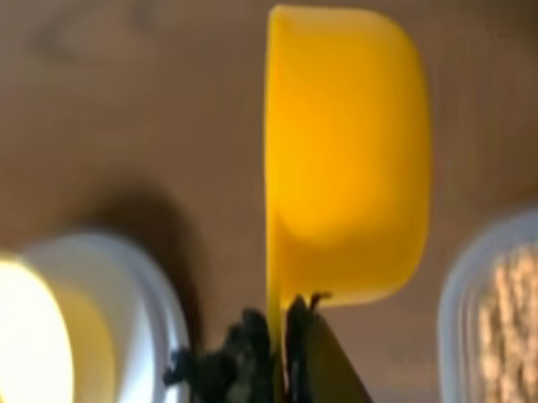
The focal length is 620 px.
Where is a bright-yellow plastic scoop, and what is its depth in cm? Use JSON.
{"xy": [348, 113], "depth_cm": 10.2}
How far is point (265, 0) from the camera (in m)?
0.385
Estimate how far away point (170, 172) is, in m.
0.384
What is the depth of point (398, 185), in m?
0.102
